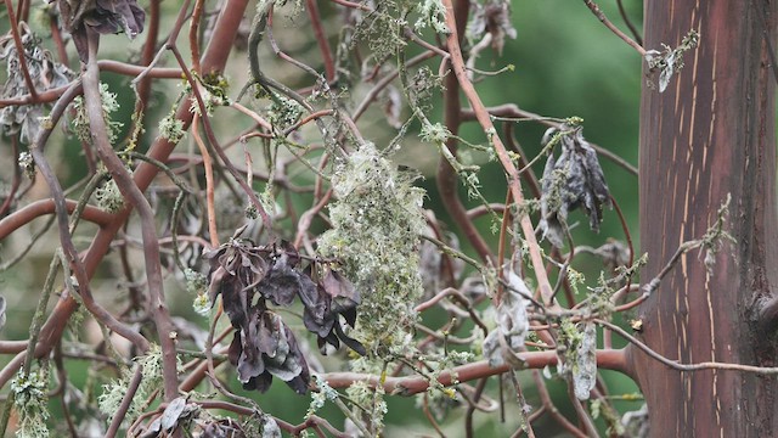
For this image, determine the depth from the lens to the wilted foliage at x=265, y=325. Roughly 156.3 cm.
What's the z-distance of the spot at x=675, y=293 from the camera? Estimated at 188.7 cm.
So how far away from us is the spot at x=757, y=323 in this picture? The camera is 184.7 cm from the spot at x=757, y=323.
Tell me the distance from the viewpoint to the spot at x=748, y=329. That's 185.3 cm.
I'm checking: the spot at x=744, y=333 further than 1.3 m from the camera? yes
